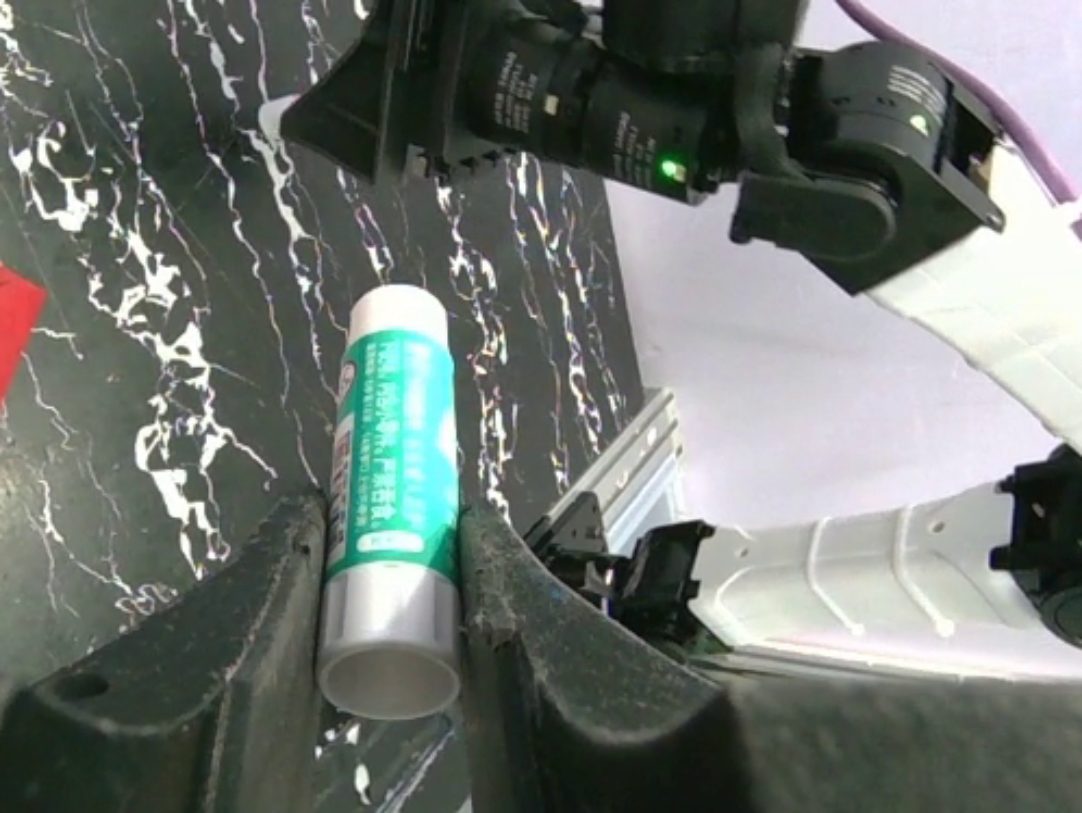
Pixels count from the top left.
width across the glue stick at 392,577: 1.8 centimeters
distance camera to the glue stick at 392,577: 12.1 centimeters
